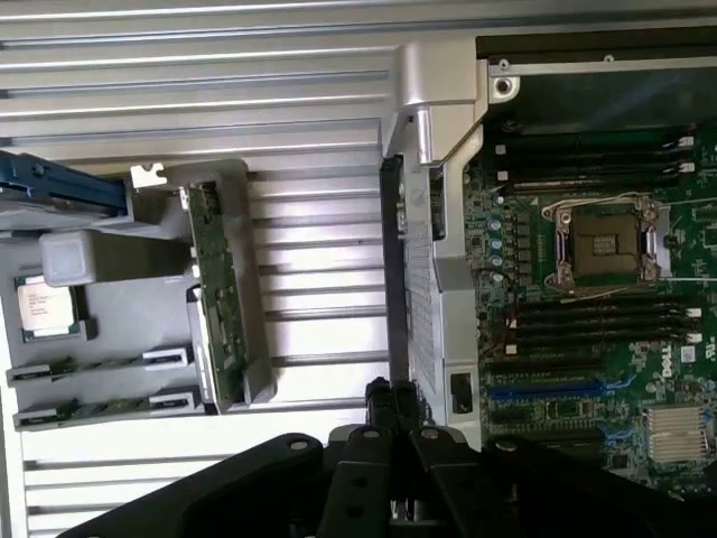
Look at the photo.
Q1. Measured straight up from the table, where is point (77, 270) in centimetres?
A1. 14.8cm

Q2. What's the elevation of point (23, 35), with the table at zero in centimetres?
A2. 0.0cm

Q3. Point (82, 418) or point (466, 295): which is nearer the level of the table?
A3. Point (82, 418)

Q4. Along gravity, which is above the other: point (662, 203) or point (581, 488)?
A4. Point (581, 488)

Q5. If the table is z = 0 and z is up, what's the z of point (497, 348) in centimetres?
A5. 1.7cm

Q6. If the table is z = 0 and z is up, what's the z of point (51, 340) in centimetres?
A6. 1.7cm

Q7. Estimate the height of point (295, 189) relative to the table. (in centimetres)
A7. 0.0cm

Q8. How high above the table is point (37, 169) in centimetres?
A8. 13.3cm

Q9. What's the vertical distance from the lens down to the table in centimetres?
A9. 37.4cm

